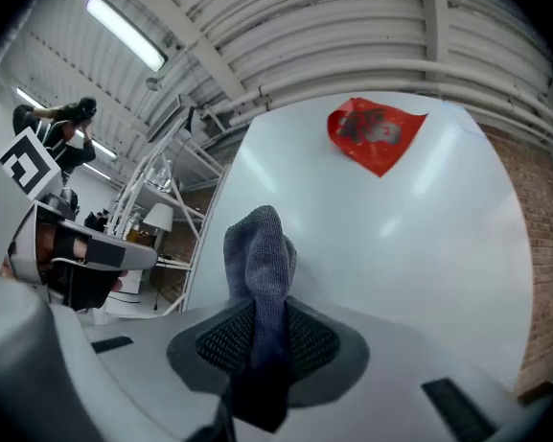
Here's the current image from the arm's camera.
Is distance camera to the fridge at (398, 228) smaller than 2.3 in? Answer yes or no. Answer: No
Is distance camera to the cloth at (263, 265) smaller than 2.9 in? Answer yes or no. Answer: No
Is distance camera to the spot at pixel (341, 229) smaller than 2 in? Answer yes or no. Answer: No
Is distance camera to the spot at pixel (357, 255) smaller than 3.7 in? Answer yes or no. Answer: No
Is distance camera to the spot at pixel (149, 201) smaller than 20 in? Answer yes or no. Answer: No
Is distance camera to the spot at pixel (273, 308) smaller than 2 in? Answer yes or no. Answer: No
